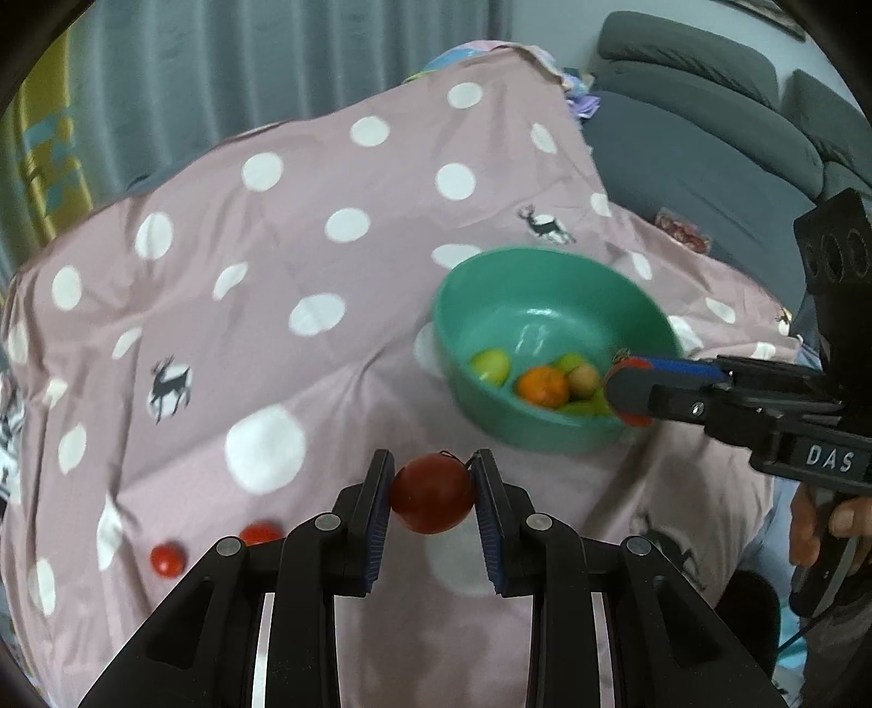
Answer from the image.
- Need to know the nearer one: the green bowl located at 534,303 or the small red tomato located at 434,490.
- the small red tomato
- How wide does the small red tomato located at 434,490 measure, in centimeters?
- 2.7 centimeters
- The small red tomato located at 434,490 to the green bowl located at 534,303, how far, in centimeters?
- 27.9 centimeters
